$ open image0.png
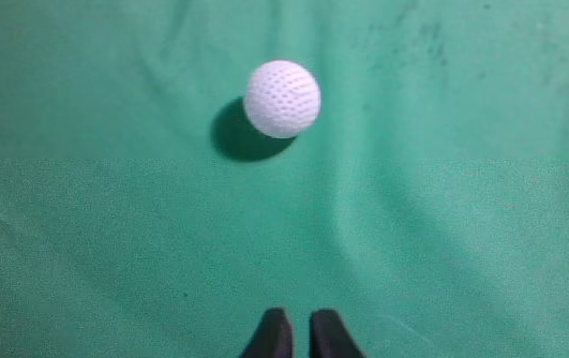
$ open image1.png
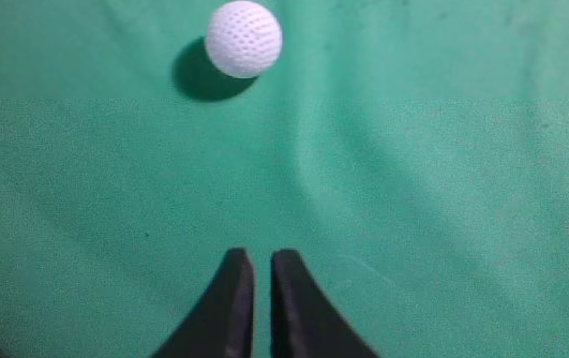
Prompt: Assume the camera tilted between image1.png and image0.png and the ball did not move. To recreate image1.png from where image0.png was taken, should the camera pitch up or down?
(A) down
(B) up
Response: (A) down

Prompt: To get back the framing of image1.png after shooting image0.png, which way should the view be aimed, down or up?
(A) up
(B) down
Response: (B) down

